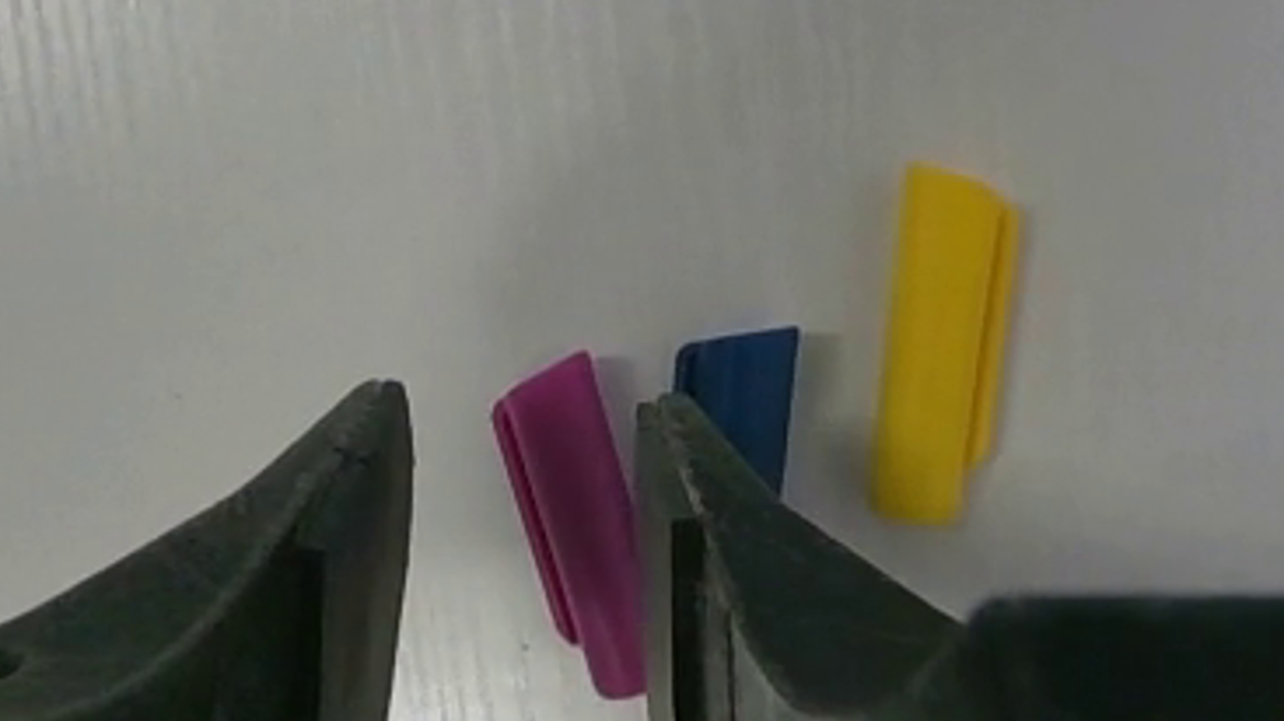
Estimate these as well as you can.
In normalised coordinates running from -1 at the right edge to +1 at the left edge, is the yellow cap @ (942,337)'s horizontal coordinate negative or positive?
Negative.
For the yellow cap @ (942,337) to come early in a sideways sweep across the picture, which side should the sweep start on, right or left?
Right.
